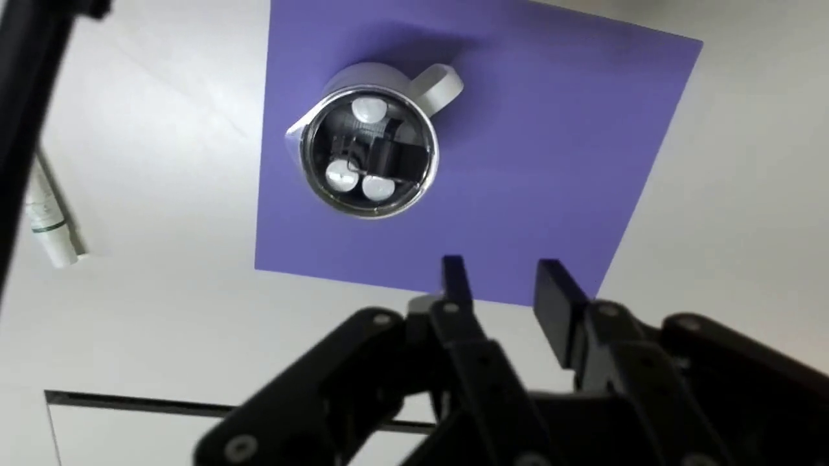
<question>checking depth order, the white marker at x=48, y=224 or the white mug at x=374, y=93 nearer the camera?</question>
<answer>white mug</answer>
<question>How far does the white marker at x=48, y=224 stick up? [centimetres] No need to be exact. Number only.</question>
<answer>2</answer>
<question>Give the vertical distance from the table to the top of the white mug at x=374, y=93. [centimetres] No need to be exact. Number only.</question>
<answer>10</answer>
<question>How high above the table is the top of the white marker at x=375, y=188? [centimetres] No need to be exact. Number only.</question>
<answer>9</answer>
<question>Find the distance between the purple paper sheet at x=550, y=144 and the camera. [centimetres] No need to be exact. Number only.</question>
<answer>40</answer>
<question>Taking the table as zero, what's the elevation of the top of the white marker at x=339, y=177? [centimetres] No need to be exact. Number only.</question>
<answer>9</answer>
